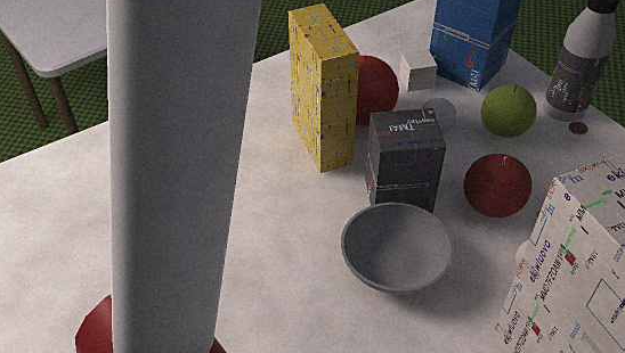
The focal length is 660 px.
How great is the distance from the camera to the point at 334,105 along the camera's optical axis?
693 mm

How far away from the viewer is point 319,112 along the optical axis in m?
0.69

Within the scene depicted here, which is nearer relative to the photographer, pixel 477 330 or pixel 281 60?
pixel 477 330

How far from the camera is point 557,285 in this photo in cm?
50.5

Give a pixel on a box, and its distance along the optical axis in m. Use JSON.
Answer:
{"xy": [323, 85], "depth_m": 0.669}

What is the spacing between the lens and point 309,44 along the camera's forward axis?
0.67 metres

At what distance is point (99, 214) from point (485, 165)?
412mm

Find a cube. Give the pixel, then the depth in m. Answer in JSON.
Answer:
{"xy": [417, 70], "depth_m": 0.835}

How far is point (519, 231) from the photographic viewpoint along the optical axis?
2.294ft

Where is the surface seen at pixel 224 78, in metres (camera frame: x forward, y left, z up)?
(0.278, 0.037, 0.041)

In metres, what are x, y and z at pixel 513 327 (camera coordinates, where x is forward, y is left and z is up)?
(0.584, -0.175, -0.132)

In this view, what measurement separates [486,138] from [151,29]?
60.3cm

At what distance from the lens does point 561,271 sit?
0.49 m

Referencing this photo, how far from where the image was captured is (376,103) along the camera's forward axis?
0.76 metres

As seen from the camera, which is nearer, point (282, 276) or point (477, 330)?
point (477, 330)

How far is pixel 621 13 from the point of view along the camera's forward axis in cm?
246.9

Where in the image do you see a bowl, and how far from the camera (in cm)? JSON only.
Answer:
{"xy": [397, 247], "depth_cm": 68.0}

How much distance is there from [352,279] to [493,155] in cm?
19.4

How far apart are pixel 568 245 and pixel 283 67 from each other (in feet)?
1.67
